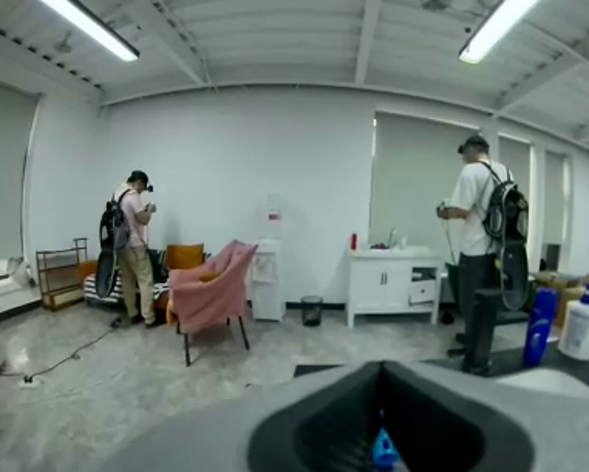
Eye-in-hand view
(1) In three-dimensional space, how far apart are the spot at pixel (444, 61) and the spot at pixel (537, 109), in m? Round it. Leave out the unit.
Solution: 1.6
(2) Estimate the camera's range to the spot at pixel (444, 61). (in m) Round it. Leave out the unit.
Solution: 1.7
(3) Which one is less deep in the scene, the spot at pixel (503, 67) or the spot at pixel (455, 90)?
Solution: spot at pixel (503, 67)
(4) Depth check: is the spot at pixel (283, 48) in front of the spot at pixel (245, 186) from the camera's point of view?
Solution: Yes.
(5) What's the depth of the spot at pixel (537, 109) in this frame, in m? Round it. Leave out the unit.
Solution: 1.8
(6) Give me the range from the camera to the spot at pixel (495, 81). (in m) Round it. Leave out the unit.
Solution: 1.7
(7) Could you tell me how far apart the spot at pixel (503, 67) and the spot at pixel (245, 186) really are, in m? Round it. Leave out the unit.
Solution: 3.1
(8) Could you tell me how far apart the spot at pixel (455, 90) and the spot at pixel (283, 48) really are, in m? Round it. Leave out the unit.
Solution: 2.0
